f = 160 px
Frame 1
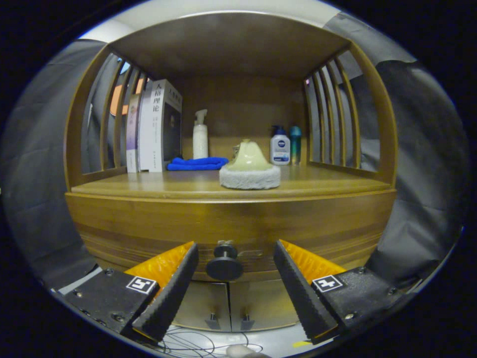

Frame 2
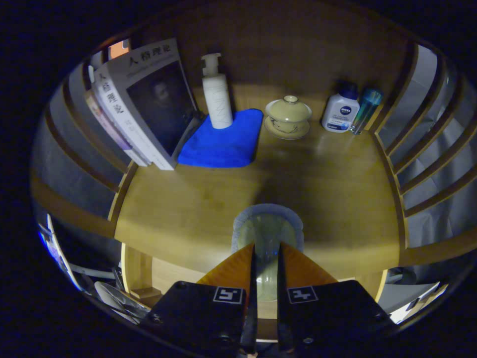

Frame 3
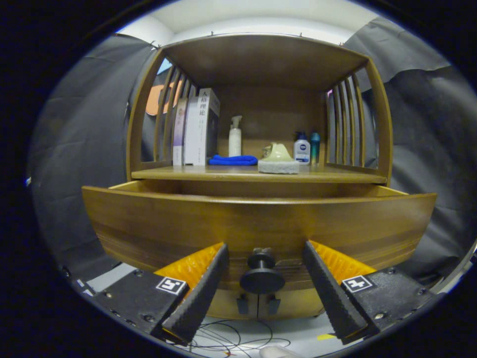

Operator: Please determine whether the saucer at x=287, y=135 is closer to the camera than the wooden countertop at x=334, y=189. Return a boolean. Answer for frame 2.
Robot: false
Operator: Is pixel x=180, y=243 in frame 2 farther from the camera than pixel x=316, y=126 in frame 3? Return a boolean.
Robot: false
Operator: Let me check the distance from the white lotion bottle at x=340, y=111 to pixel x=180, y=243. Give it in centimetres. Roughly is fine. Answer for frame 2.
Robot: 37
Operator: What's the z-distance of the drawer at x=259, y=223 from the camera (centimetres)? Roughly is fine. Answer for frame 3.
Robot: 14
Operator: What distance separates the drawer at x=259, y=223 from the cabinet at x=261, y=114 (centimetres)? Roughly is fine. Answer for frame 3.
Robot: 53
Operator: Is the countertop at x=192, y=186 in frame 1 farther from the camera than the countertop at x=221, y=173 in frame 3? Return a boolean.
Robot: false
